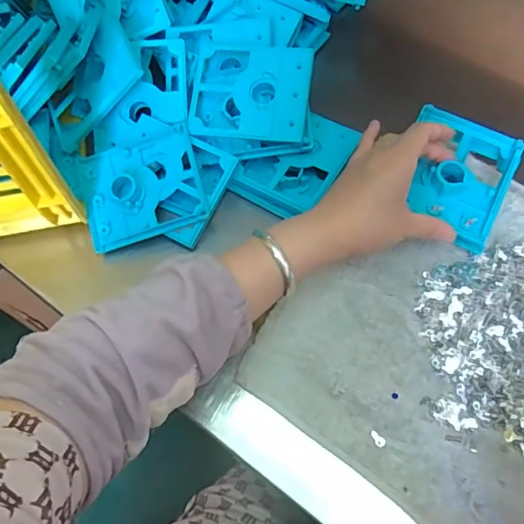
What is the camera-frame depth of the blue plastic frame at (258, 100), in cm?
49.9
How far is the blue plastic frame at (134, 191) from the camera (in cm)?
48.6
